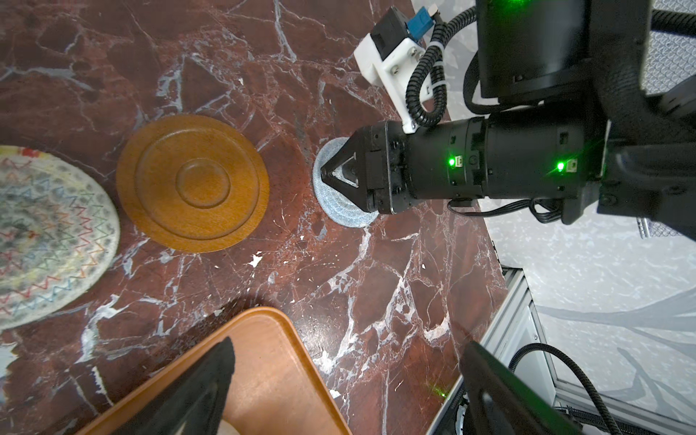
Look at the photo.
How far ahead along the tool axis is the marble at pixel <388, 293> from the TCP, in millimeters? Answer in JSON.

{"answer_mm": 183}

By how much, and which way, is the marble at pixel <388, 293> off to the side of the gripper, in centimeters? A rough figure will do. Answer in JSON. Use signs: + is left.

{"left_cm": -6}

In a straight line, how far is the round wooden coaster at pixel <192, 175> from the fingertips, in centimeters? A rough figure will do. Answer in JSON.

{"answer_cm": 19}

